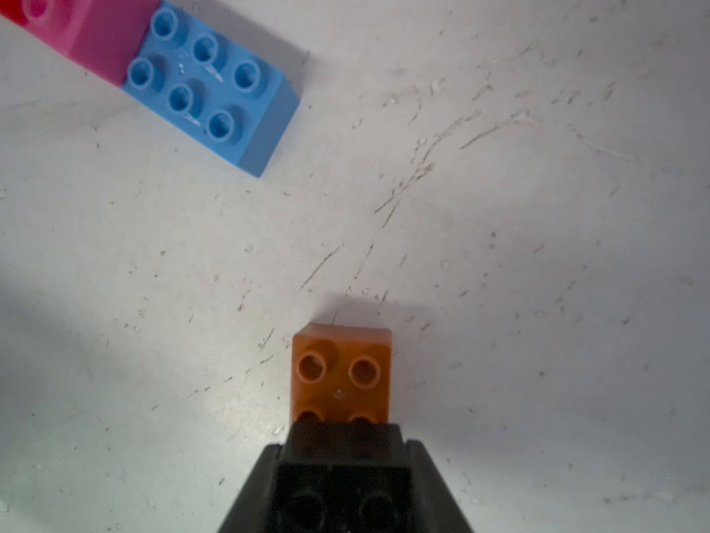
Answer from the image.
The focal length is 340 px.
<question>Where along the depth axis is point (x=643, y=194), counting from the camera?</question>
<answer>Approximately 11.3 cm.</answer>
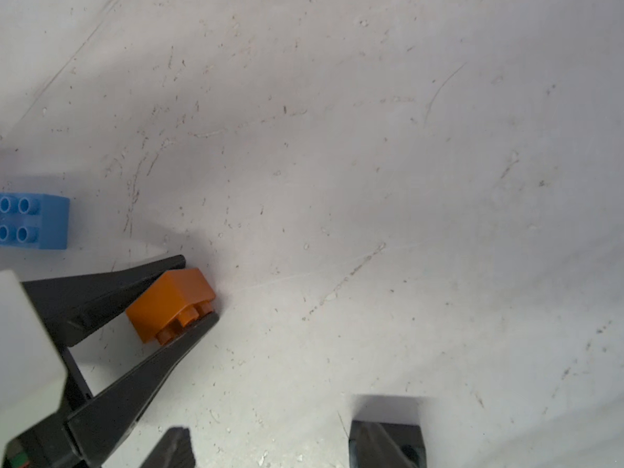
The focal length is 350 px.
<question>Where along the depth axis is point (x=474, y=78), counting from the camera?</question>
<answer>Approximately 17.4 cm.</answer>
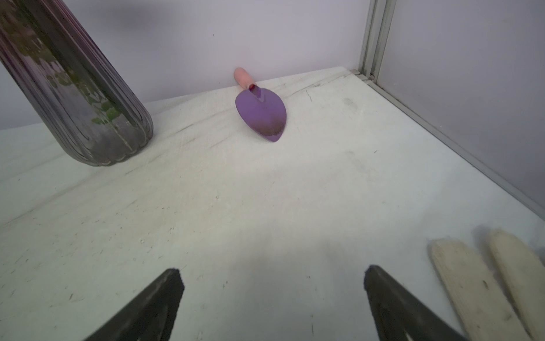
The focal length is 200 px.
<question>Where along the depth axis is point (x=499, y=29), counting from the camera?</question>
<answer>Approximately 22.0 cm.</answer>
